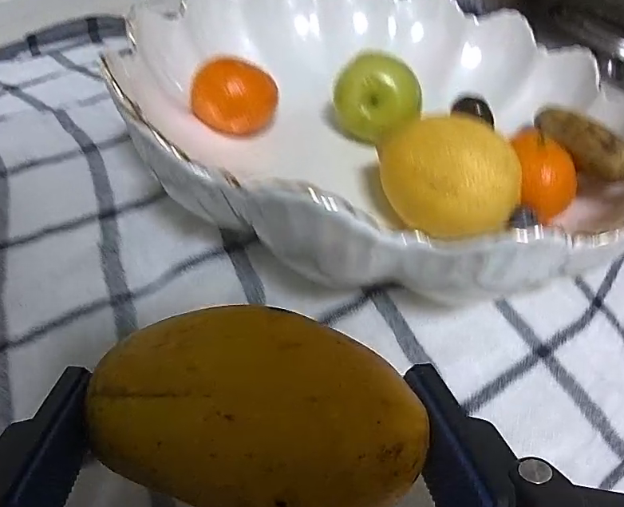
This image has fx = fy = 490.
1. Quick one: depth of the spot at x=490, y=181 in cm?
18.1
2. Find the distance between the spot at x=92, y=469 and the spot at x=117, y=390. Use cm.
6.3
3. How far into the scene is the spot at x=545, y=327, counting from the camera in cm?
19.8
4. Between the spot at x=420, y=172 and the spot at x=490, y=181, what's the distance in cm?
2.8
